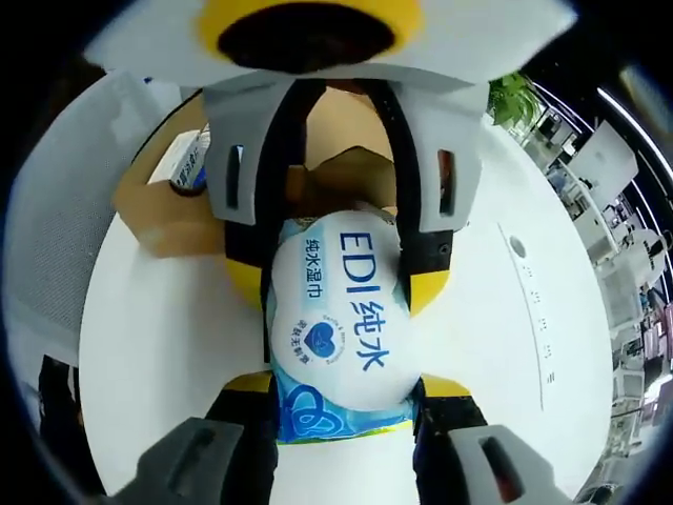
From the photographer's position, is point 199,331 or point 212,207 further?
point 199,331

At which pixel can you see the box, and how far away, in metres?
(158,216), 0.117 metres

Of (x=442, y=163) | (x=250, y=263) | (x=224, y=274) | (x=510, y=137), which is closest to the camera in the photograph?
(x=442, y=163)

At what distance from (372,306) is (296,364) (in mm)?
44

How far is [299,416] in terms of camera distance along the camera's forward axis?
87mm

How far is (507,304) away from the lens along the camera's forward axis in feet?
0.729

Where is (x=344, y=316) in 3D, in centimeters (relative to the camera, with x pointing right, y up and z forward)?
(-0.1, -2.0, 9.8)

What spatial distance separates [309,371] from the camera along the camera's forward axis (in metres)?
0.089

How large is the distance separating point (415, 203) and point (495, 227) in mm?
294

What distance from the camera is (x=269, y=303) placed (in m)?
0.105

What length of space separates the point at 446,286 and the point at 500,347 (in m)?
0.099

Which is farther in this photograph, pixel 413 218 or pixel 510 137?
pixel 510 137

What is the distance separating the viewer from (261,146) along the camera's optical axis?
68 mm

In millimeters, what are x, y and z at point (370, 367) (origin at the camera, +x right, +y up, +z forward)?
(11, -41, 89)

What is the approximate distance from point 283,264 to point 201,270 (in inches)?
4.49

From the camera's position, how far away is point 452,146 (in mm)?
60

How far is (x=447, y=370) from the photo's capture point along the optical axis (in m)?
0.173

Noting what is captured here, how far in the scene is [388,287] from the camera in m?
0.107
